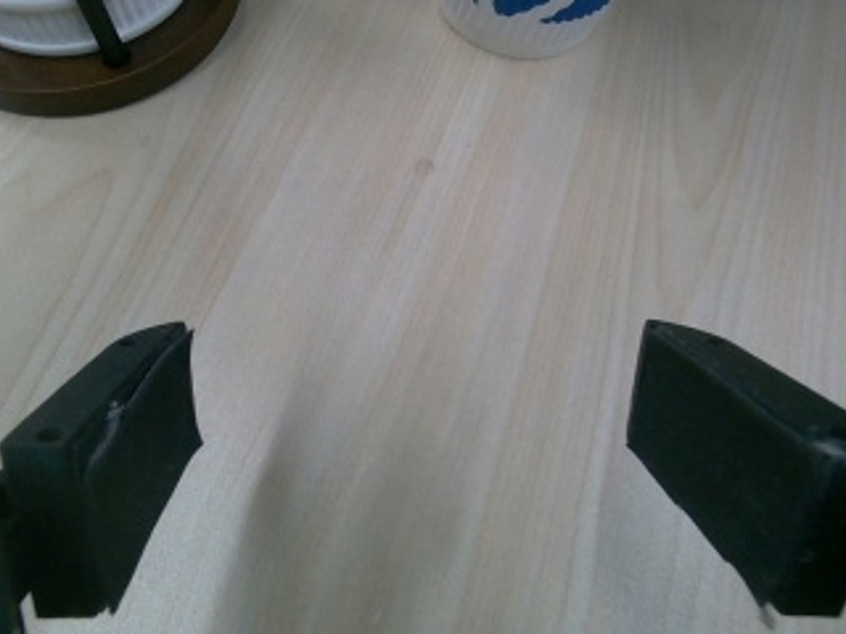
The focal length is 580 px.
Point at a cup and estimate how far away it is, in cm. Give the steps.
Location: (527, 30)
Edge pixels: (453, 29), (590, 29)
Span in the image = 590 - 453 = 137 px
Physical span ~ 4.5 cm
Depth = focal length * physical span / span in the image = 580 * 4.5 / 137 = 19.1 cm
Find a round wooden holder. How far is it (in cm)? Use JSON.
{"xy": [51, 85], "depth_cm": 16.7}
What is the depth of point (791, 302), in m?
0.160
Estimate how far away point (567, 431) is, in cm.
14.3
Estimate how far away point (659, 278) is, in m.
0.161
